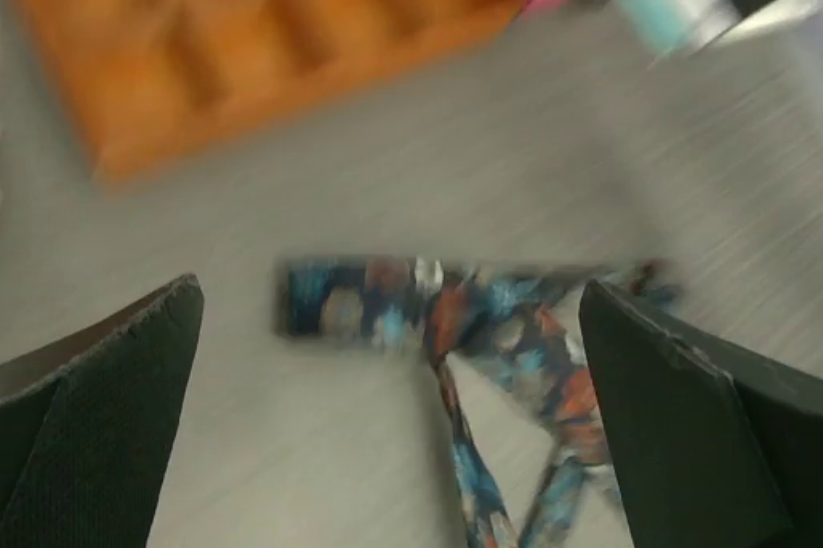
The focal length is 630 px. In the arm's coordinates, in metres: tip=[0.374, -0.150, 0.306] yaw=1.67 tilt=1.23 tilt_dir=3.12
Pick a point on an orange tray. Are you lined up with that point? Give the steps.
Orange tray: pixel (188, 34)
Where the gripper would land, going straight down: (261, 375)
Offset right in the image ≈ -0.068 m
Offset up in the image ≈ 0.221 m
Image right, in the arm's axes = (cos(yaw), sin(yaw)) = (cos(1.67), sin(1.67)) = (-0.099, 0.995)
Image up, in the arm's axes = (-sin(yaw), cos(yaw)) = (-0.995, -0.099)
Move = offset right · image right + offset up · image up = -0.068 · (-0.099, 0.995) + 0.221 · (-0.995, -0.099) = (-0.213, -0.090) m
Goal = tip + move = (0.374, -0.150) + (-0.213, -0.090) = (0.161, -0.240) m
Distance to move = √((-0.213)² + (-0.090)²) = 0.231 m
Lined up (within 0.02 m)? 0.231 ≥ 0.02, so no
